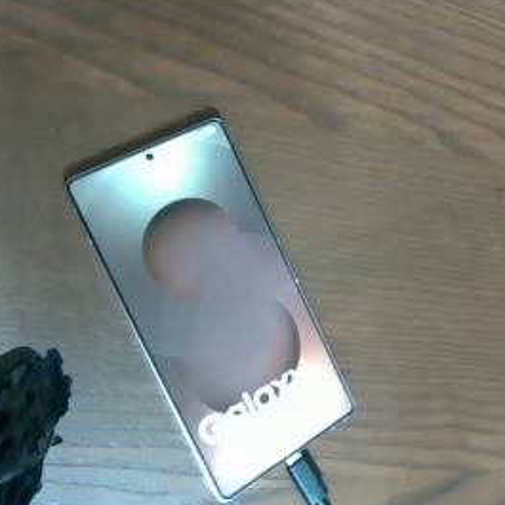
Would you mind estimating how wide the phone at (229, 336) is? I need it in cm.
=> 7.7cm
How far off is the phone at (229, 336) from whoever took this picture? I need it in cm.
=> 29.8cm
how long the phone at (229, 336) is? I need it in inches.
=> 6.4in
